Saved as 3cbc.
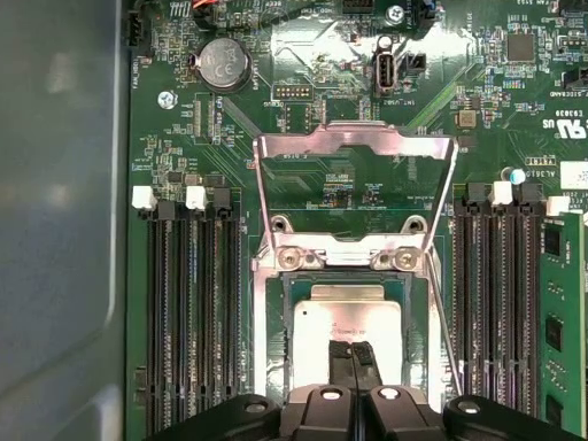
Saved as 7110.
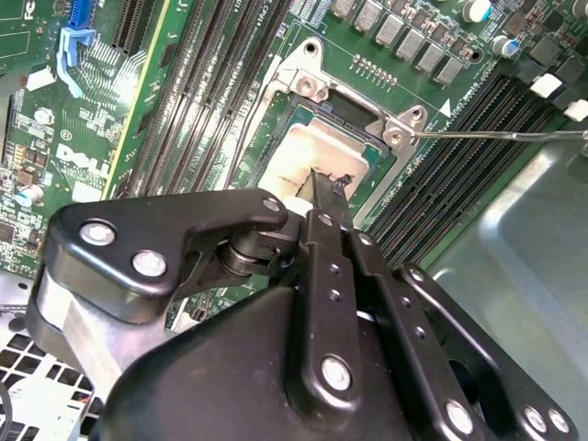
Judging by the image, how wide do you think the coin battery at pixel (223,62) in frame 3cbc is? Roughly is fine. 0.02 m.
